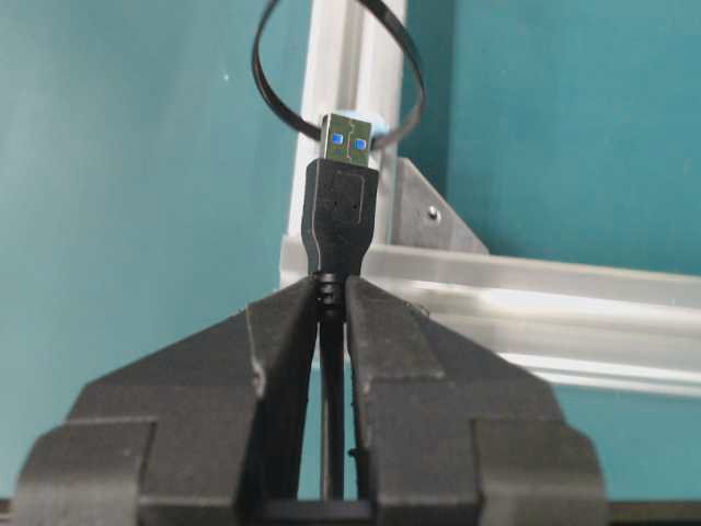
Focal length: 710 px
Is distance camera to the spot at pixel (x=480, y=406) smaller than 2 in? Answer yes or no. no
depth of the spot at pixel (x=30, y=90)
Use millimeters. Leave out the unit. 251
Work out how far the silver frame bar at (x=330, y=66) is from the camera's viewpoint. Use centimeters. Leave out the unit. 22.8
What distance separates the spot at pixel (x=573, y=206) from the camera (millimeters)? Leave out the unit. 249
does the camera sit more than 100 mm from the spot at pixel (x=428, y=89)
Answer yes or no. yes
